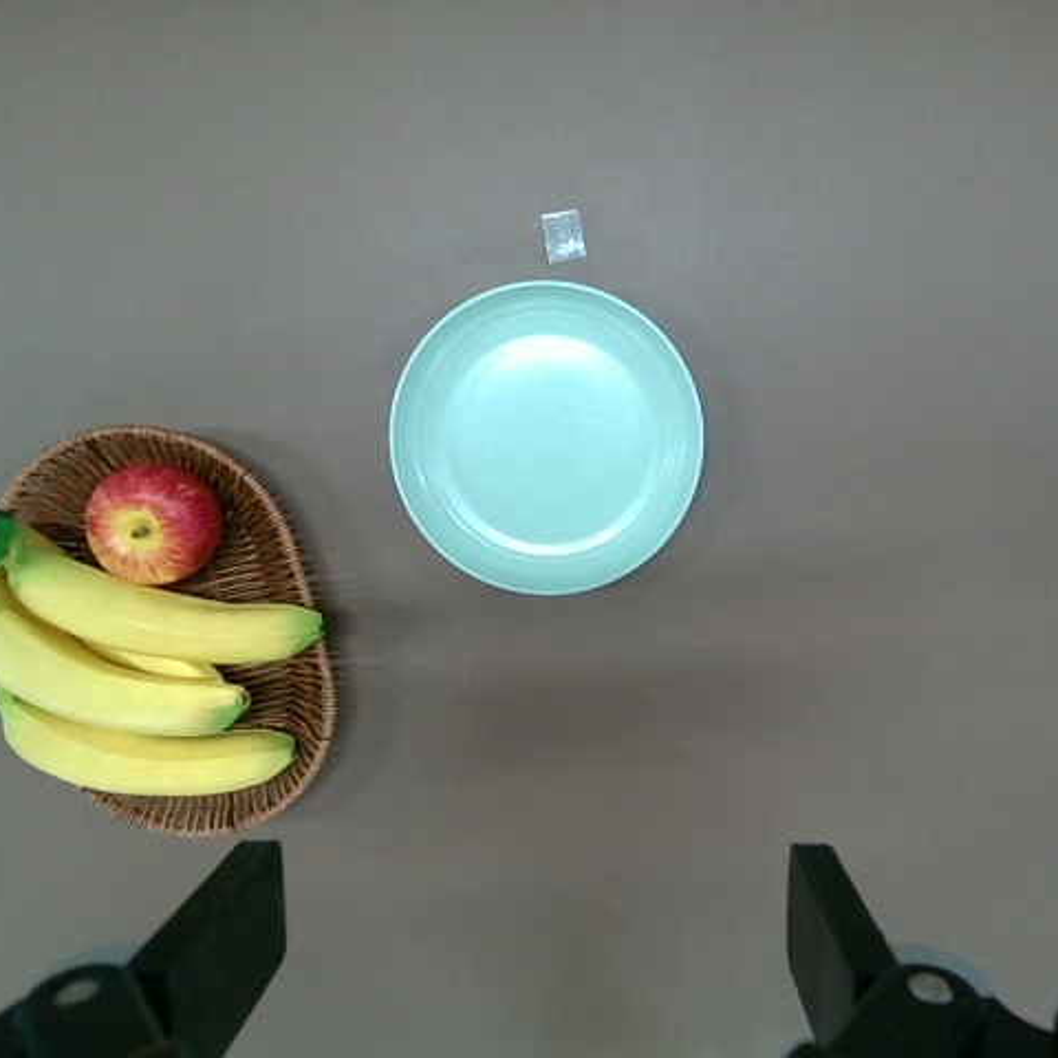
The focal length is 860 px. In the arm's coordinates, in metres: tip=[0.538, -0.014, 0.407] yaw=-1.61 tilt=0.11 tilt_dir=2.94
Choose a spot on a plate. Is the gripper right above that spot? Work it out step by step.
Plate: pixel (545, 413)
Going straight down, the gripper lands at: (588, 510)
Gap right in the image ≈ -0.027 m
Gap up in the image ≈ 0.064 m
Image right, in the arm's axes = (cos(yaw), sin(yaw)) = (cos(-1.61), sin(-1.61)) = (-0.039, -0.999)
Image up, in the arm's axes = (-sin(yaw), cos(yaw)) = (0.999, -0.039)
Move = gap right × image right + gap up × image up = -0.027 × (-0.039, -0.999) + 0.064 × (0.999, -0.039) = (0.065, 0.024) m
Goal = tip + move = (0.538, -0.014) + (0.065, 0.024) = (0.603, 0.010) m
Distance to move = √(0.065² + 0.024²) = 0.069 m
Lined up (within 0.02 m)? 0.069 ≥ 0.02, so no
